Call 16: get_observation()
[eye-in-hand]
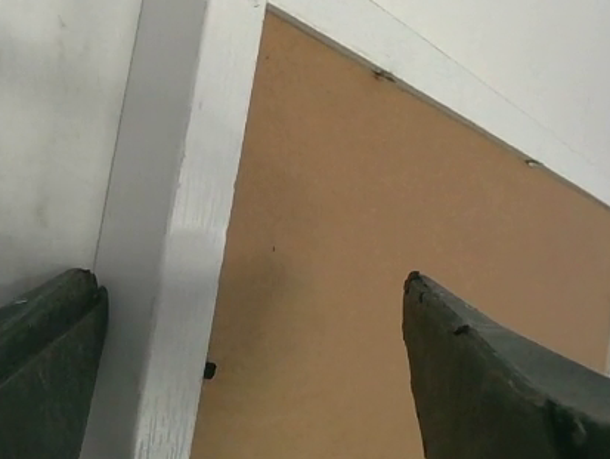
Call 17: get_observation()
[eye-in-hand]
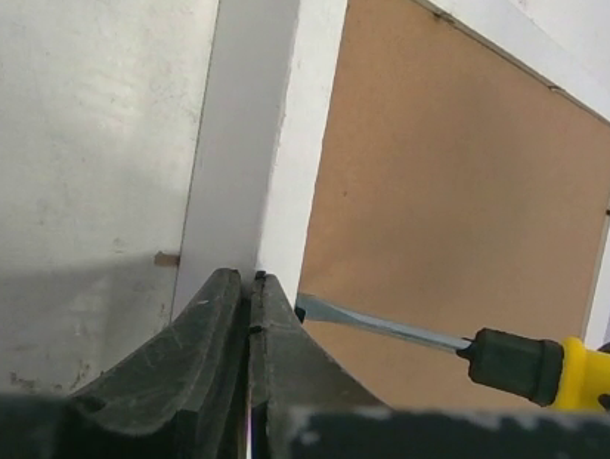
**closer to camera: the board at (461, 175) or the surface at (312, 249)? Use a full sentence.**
When the board at (461, 175) and the surface at (312, 249) are compared by distance to the camera, the closer is the surface at (312, 249).

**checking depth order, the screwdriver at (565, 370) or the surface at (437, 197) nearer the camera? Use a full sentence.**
In the depth comparison of the screwdriver at (565, 370) and the surface at (437, 197), the closer one is the screwdriver at (565, 370).

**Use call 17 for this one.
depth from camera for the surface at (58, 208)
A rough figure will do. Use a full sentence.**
The picture puts the surface at (58, 208) at a depth of 13 centimetres.

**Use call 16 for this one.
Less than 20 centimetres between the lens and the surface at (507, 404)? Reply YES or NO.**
YES.

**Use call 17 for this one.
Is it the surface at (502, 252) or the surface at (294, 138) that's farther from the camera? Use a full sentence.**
Depth comparison of the surface at (502, 252) and the surface at (294, 138): the farther is the surface at (502, 252).

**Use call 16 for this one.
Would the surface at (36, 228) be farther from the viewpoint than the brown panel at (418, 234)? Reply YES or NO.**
NO.

